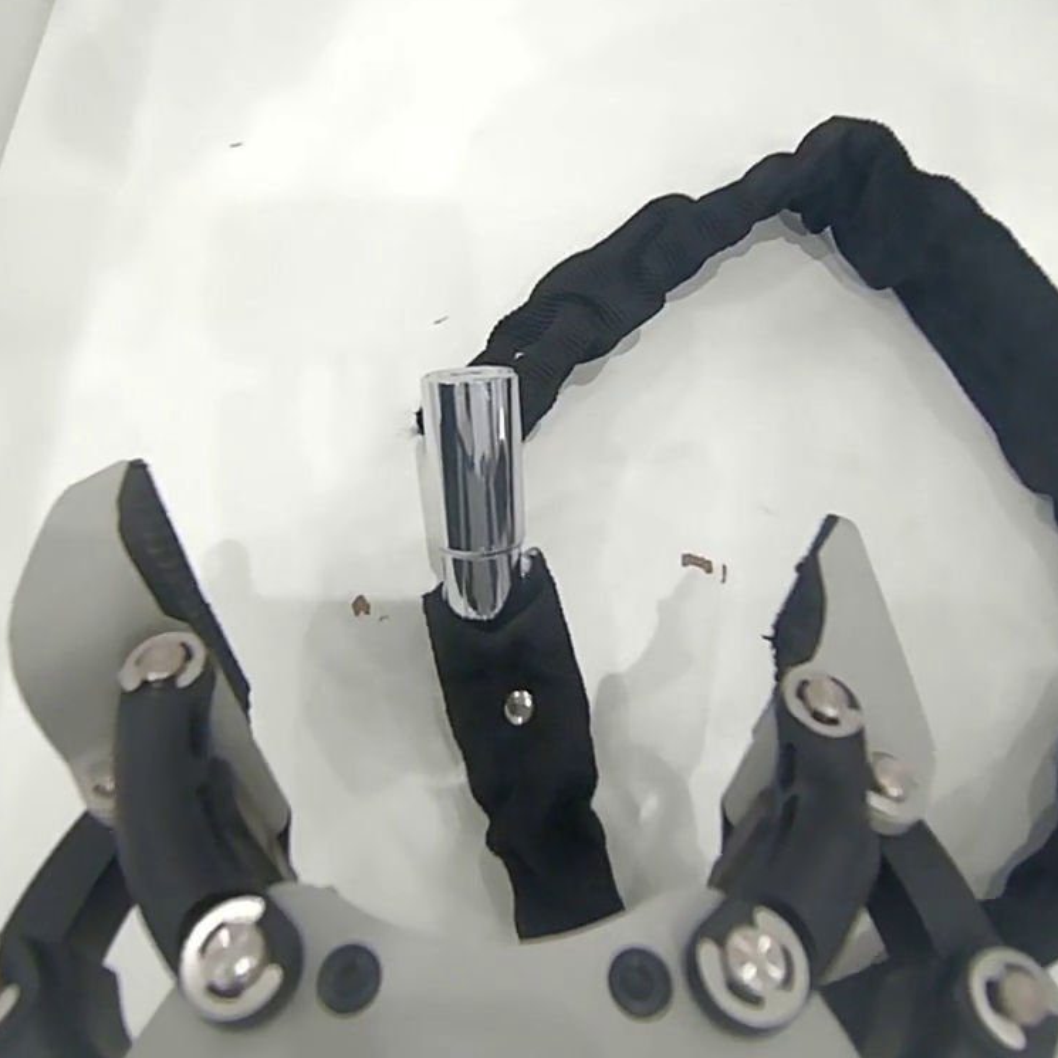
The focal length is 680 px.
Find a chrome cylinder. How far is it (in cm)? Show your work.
Location: (467, 409)
Opposite edges: (470, 367), (475, 619)
Apparent span = sqrt((475 - 470)^2 + (619 - 367)^2) = 252 px
Physical span: about 4.9 cm
Depth = focal length * physical span / apparent span = 680 * 4.9 / 252 = 13.2 cm
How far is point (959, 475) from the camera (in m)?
0.18
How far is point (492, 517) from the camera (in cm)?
12.6
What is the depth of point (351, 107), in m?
0.19
